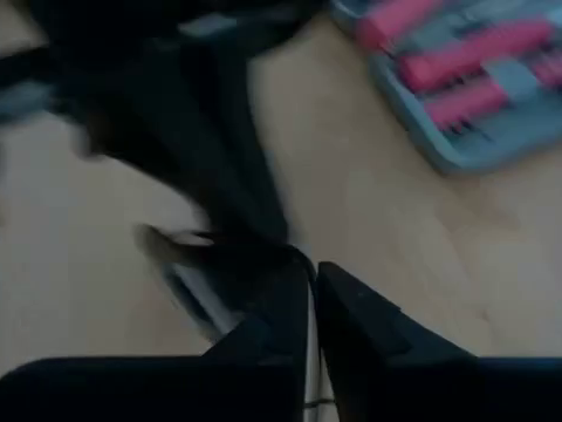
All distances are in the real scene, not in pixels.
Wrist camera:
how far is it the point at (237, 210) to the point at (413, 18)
183 millimetres

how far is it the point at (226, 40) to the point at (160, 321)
156 millimetres

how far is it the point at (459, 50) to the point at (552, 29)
65 millimetres

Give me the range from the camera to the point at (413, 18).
230 millimetres

